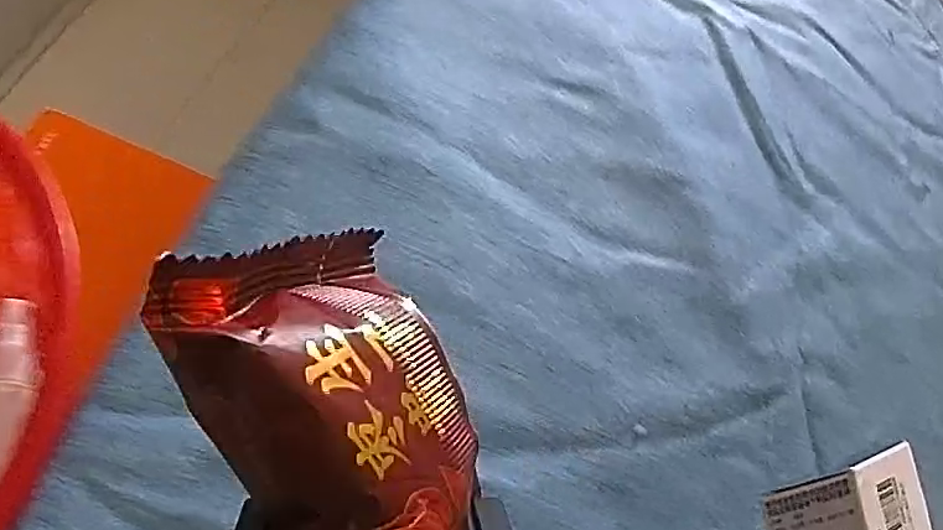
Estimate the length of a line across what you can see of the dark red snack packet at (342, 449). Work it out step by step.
Actual size ≈ 3.5 cm
Edges: (246, 493), (462, 396)
Size in the image = √((462 − 246)² + (493 − 396)²) = 237 px
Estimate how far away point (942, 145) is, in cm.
36.4
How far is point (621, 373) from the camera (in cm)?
24.9
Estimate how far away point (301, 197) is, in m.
0.25
